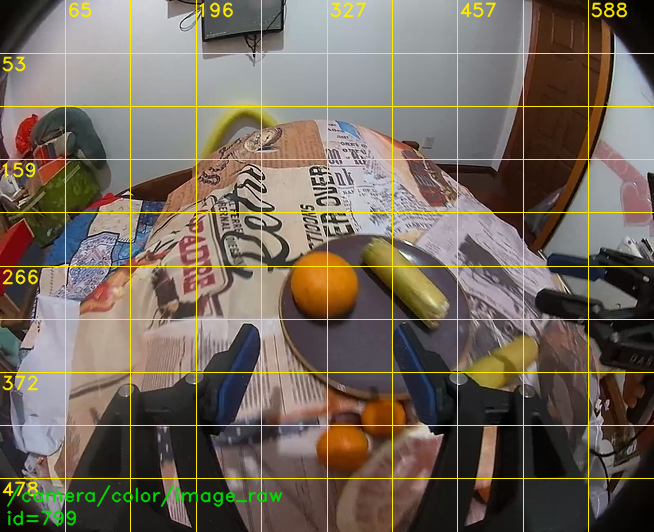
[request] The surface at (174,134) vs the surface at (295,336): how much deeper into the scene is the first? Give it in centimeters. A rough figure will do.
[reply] The surface at (174,134) is more remote from the camera than the surface at (295,336) by 85 cm.
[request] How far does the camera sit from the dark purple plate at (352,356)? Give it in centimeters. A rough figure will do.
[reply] Looking through the camera, the dark purple plate at (352,356) is about 21 cm away.
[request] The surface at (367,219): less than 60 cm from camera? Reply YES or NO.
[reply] YES
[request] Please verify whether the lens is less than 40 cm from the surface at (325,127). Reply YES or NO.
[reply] NO
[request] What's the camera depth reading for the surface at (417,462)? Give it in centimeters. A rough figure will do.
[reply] From the lens, the surface at (417,462) is about 12 cm away.
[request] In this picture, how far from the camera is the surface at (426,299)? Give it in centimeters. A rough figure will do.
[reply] By my estimate, the surface at (426,299) is 22 cm from the camera.
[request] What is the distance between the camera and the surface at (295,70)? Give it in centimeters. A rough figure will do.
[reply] From the viewpoint of this photo, the surface at (295,70) is 104 cm away.
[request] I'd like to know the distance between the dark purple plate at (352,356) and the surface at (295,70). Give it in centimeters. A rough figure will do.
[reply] The distance separating the dark purple plate at (352,356) and the surface at (295,70) is roughly 139 cm.
